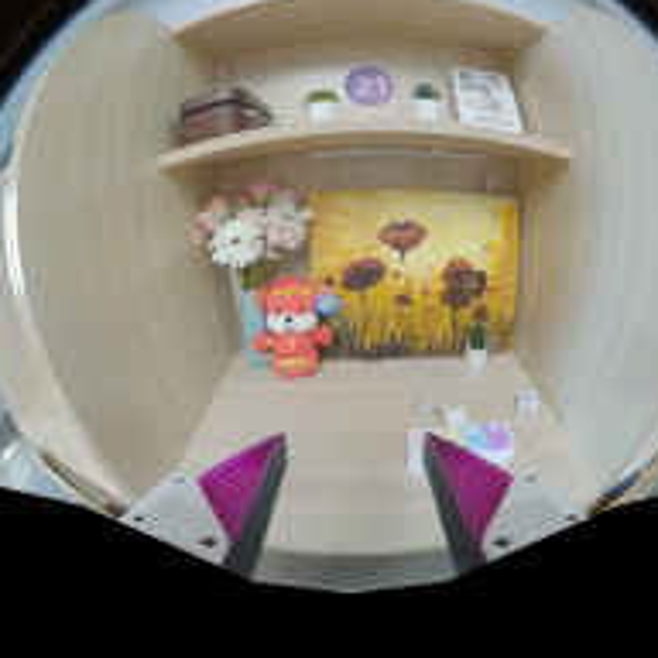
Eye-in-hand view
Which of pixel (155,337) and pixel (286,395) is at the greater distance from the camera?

pixel (286,395)

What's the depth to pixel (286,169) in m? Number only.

0.636

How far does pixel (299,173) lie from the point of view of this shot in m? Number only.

0.636

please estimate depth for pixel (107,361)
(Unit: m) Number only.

0.338

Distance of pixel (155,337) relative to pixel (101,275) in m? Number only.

0.166

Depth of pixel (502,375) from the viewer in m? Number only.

0.613

